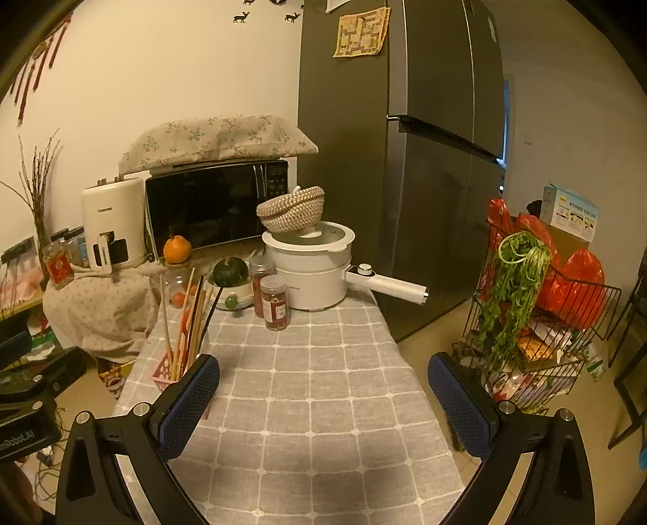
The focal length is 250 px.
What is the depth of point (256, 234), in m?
0.762
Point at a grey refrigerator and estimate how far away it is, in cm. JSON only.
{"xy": [425, 161], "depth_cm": 60.5}
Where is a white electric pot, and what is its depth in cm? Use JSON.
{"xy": [319, 278], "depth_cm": 57.4}
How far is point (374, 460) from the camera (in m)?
0.293
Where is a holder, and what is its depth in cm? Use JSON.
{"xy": [163, 373], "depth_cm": 32.4}
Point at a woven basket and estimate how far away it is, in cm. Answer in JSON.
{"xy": [291, 208], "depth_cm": 54.3}
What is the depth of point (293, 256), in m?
0.541
